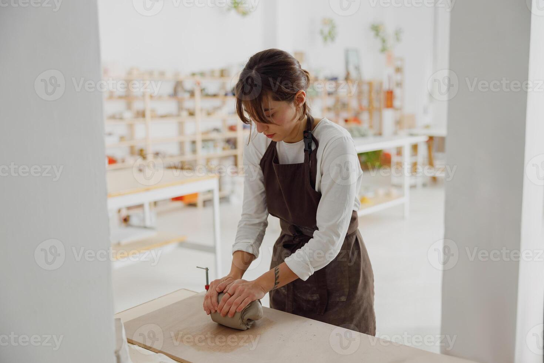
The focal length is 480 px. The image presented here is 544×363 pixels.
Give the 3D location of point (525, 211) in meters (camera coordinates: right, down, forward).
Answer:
(0.85, 0.10, 1.63)

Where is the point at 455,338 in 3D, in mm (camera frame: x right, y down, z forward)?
(706, 602, 1862)

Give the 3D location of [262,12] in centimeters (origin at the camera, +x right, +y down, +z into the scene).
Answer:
(-16, -278, 795)

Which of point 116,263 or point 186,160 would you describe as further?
point 186,160

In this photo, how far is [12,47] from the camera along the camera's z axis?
0.76m

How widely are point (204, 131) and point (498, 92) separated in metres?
6.01

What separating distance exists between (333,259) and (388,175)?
24.6 feet

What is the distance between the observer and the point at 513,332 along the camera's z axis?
65.9 inches

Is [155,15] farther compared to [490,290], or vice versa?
[155,15]

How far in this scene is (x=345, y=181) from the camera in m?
1.42

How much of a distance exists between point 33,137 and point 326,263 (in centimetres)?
91

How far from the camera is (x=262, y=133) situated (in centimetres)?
151

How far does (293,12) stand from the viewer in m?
8.79

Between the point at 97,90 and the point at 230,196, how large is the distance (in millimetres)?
6187

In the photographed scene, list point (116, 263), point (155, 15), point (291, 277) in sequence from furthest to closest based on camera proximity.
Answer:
point (155, 15) > point (116, 263) > point (291, 277)

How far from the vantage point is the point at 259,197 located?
1692 millimetres

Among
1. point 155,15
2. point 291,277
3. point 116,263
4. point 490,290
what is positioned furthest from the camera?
point 155,15

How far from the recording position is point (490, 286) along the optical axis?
1729 mm

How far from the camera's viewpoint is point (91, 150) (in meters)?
0.85

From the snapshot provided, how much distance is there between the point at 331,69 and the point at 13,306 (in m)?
9.33

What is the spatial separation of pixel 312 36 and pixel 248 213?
8.11 meters

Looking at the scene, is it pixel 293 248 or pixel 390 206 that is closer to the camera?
pixel 293 248

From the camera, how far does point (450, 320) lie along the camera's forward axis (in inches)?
73.8
